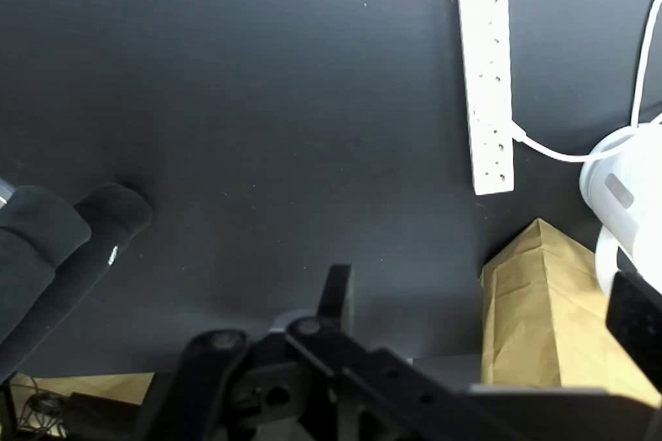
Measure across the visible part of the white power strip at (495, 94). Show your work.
Real size ~ 5.2 cm
Endpoints: (466, 95), (511, 94)
Apparent size = sqrt((511 - 466)**2 + (95 - 94)**2) = 45 px
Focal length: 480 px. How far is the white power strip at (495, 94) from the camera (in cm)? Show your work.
Depth = focal length * real size / apparent size = 480 * 5.2 / 45 = 55.5 cm
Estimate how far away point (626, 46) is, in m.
0.556
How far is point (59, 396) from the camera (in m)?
1.975
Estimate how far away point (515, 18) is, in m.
0.545
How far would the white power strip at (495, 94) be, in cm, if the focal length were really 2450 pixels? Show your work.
Depth = focal length * real size / apparent size = 2450 * 5.2 / 45 = 283.1 cm
